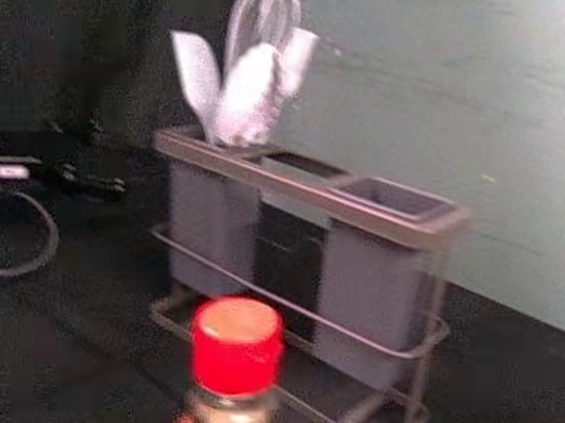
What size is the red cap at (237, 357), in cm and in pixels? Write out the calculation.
Actual span ≈ 3.6 cm
Edges: (237, 297), (237, 394)
Span in the image = 394 - 297 = 97 px
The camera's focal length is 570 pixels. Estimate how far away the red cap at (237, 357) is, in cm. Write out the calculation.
Distance from the camera = focal length × actual span / span in the image = 570 × 3.6 / 97 = 21.2 cm
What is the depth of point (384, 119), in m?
0.965
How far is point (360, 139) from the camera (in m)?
1.008
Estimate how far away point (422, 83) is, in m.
0.903
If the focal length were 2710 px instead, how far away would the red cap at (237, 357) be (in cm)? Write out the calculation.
Distance from the camera = focal length × actual span / span in the image = 2710 × 3.6 / 97 = 100.6 cm
